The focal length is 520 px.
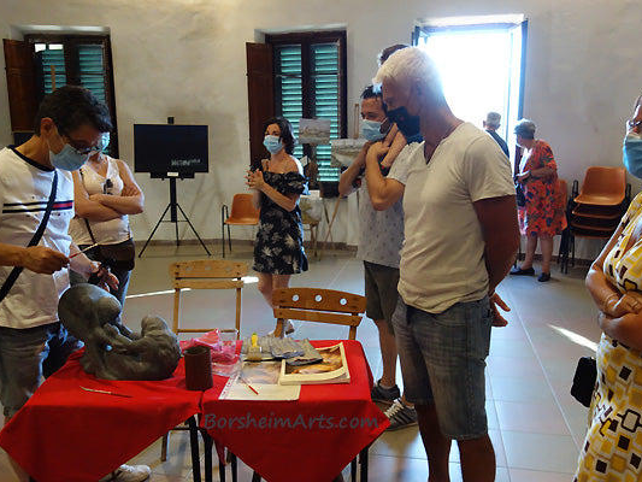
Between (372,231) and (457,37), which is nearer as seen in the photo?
(372,231)

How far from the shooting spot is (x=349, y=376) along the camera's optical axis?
1.69m

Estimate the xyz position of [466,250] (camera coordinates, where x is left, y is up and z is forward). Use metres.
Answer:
(-0.45, -0.03, 1.61)

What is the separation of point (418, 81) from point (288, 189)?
79.9 inches

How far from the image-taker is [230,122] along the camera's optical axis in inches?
290

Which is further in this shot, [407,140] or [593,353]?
[593,353]

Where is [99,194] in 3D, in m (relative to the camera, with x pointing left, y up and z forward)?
(1.14, 0.24, 2.70)

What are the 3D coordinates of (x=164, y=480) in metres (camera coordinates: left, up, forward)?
(0.68, -1.05, 2.29)

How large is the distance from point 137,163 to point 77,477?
581 cm

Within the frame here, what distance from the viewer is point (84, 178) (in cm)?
275

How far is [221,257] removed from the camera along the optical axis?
698cm

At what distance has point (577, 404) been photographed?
295cm

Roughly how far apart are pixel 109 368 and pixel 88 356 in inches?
3.6

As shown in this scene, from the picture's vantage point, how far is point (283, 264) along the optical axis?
11.7 feet

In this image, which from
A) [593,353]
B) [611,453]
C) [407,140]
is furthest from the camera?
[593,353]

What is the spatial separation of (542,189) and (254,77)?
12.7ft

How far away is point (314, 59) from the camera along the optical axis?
23.4 feet

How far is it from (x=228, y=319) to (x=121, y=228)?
68.6 inches

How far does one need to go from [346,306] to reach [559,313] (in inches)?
118

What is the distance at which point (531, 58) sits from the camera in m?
6.12

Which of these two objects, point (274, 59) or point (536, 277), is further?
point (274, 59)

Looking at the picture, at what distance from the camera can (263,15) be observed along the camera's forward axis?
701cm

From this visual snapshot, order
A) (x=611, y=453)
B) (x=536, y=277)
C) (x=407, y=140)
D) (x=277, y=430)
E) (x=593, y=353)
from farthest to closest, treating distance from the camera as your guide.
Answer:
(x=536, y=277), (x=593, y=353), (x=407, y=140), (x=277, y=430), (x=611, y=453)
